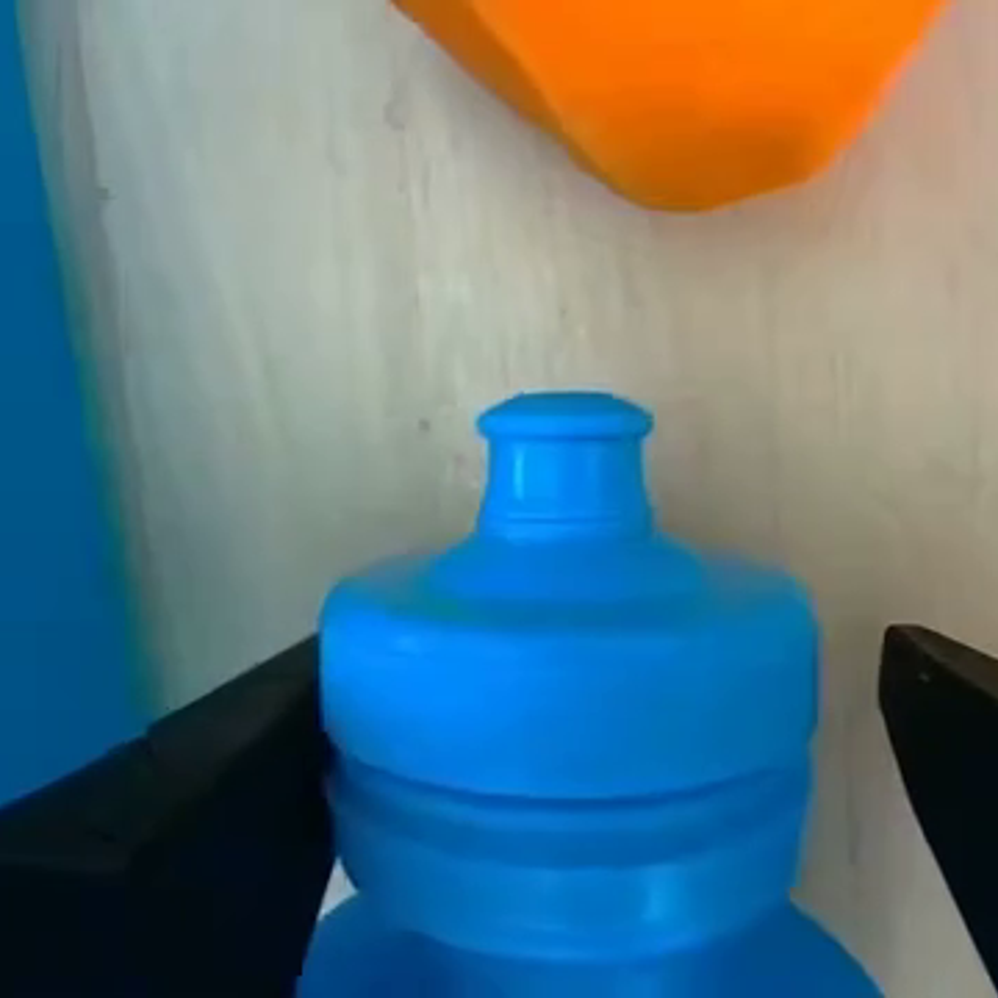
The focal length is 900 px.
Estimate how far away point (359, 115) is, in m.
0.115
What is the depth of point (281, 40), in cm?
11.5
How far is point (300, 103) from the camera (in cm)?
11.6
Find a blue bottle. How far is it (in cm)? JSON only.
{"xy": [564, 749], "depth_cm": 7.2}
